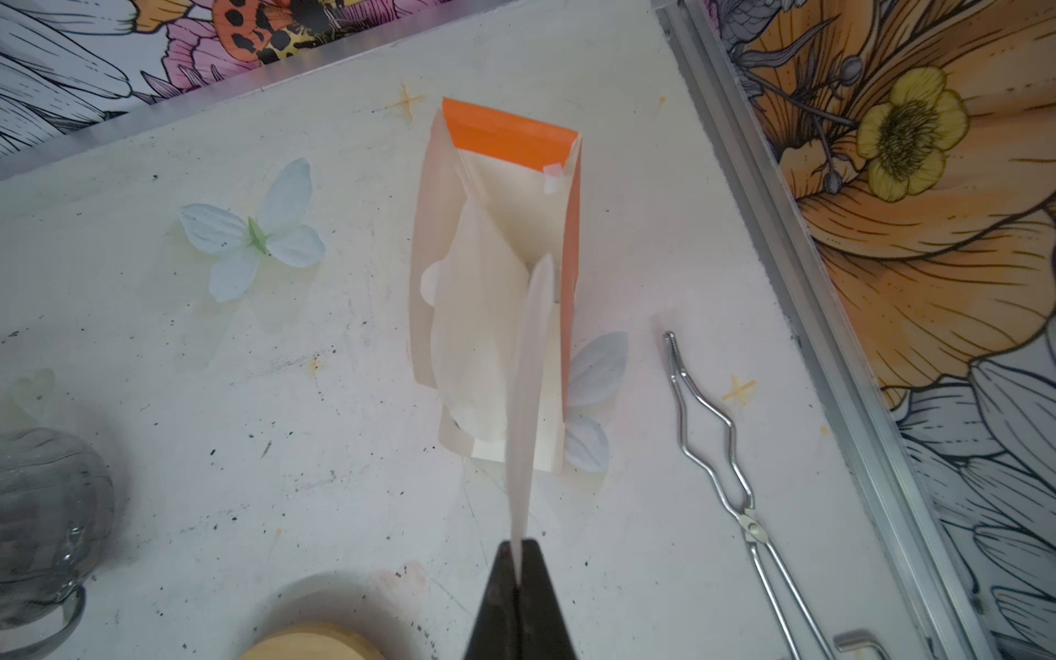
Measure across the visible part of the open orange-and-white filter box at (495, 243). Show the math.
Actual size ≈ 17.9 cm
Edge pixels: (479, 458), (506, 113)
Apparent size = √((506 − 479)² + (458 − 113)²) = 346 px
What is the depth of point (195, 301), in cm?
27.0
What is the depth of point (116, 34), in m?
0.271
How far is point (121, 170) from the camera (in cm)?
29.1
